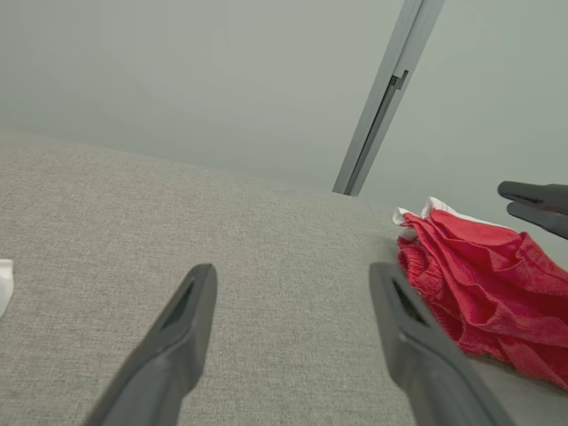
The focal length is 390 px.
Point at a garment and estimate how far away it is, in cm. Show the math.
Position in the image: (516, 311)
Opposite edges: (498, 359), (540, 248)
Size in the image = sqrt((540 - 498)^2 + (359 - 248)^2) = 119 px
True size ≈ 8.5 cm
Depth = focal length * true size / size in the image = 390 * 8.5 / 119 = 27.9 cm
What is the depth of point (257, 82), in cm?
64.2
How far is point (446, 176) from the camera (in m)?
0.827
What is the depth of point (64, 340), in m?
0.191
